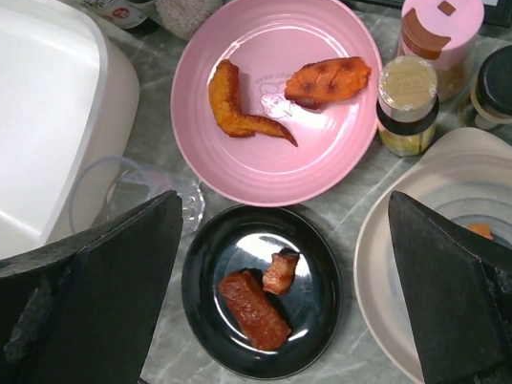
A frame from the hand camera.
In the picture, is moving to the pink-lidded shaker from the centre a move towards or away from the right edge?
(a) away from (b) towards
b
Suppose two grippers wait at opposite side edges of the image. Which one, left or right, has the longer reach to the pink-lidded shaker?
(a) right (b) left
b
